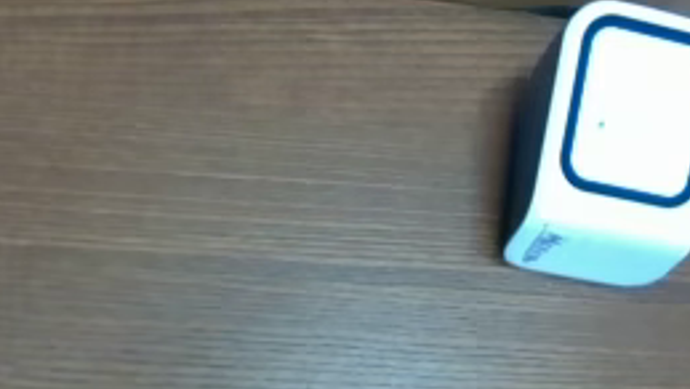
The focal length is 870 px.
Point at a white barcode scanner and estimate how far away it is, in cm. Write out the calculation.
Position in the image: (619, 123)
Edge pixels: (588, 278), (642, 6)
Span in the image = sqrt((642 - 588)^2 + (278 - 6)^2) = 277 px
Actual span: about 13.6 cm
Depth = focal length * actual span / span in the image = 870 * 13.6 / 277 = 42.7 cm
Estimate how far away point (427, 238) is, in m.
0.460
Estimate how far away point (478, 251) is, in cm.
46.5
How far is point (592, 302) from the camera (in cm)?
47.1
